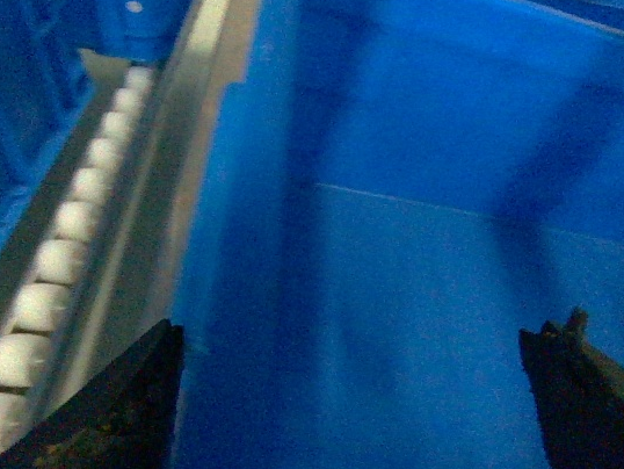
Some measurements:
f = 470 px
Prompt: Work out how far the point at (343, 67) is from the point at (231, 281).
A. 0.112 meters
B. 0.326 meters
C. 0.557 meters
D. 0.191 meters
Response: D

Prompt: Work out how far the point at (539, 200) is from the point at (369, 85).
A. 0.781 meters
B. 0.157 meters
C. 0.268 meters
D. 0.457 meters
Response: B

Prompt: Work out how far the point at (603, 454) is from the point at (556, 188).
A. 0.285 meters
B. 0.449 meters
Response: A

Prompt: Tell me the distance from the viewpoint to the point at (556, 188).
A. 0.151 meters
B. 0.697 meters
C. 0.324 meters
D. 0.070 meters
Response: C

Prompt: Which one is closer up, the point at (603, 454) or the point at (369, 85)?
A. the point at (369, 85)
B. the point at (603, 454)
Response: B

